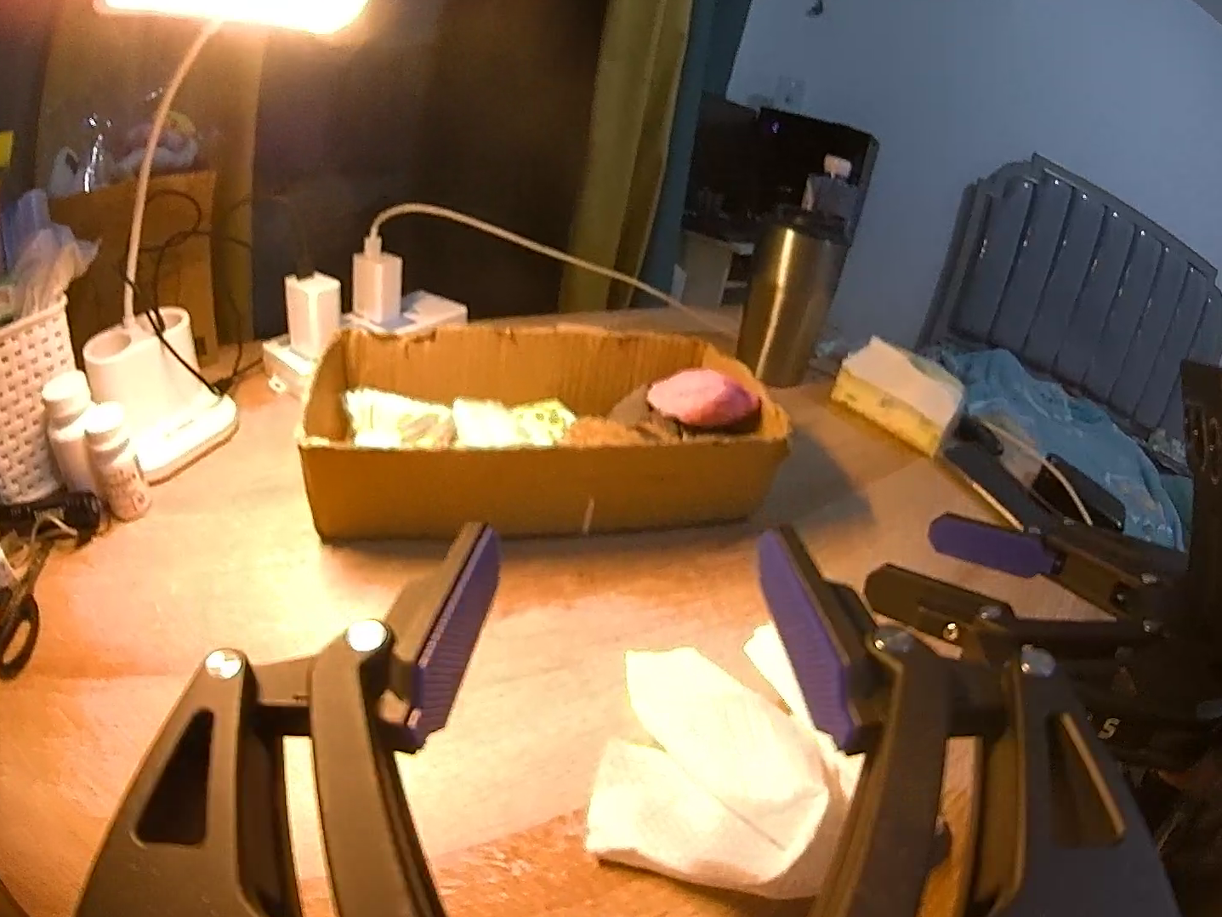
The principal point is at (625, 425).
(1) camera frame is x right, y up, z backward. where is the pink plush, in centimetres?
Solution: (4.5, 0.4, -29.7)
